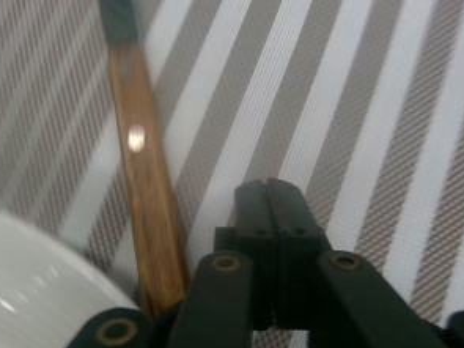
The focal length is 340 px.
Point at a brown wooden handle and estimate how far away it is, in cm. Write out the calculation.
Location: (151, 203)
Opposite edges: (127, 182), (167, 176)
Span in pixels = √((167 - 127)² + (182 - 176)²) = 40 px
Real span ≈ 1.4 cm
Depth = focal length · real span / span in pixels = 340 · 1.4 / 40 = 11.9 cm
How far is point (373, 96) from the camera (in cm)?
12.4
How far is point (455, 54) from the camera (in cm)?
12.6
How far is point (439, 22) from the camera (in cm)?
12.8
